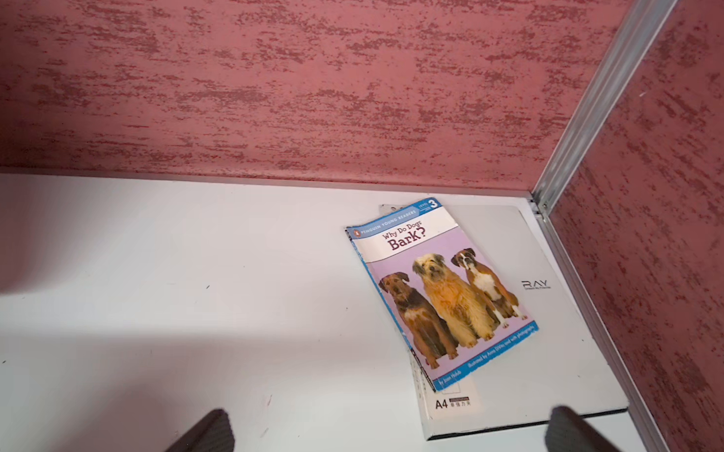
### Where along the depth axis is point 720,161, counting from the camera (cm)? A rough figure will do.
Approx. 33 cm

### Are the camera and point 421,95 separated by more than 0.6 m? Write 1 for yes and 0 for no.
0

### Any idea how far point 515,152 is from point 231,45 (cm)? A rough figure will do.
Approx. 46 cm

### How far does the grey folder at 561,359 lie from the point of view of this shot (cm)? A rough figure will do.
Approx. 37 cm

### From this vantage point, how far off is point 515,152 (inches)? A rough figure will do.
Approx. 22 in

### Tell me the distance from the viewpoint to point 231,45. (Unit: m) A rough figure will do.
Approx. 0.45 m

